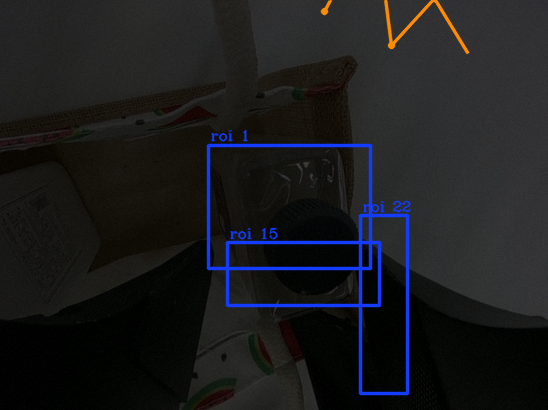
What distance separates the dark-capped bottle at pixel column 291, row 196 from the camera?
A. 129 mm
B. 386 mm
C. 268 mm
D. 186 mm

A

